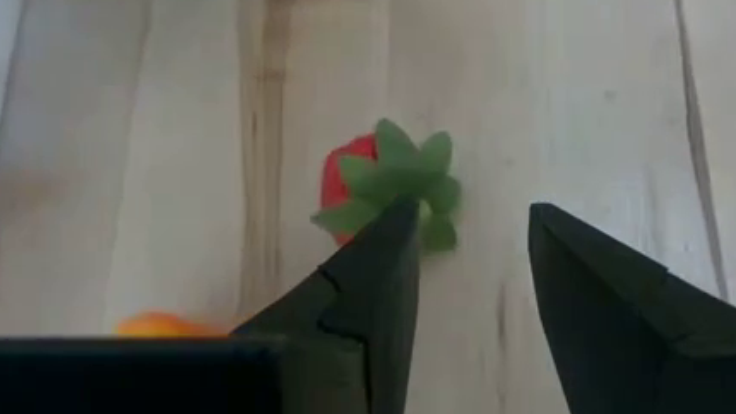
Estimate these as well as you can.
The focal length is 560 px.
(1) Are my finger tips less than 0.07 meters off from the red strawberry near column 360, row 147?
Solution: Yep
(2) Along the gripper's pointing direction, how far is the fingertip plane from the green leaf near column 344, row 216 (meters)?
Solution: 0.027 meters
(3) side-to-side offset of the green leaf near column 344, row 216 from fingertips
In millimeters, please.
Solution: Left by 30 millimeters
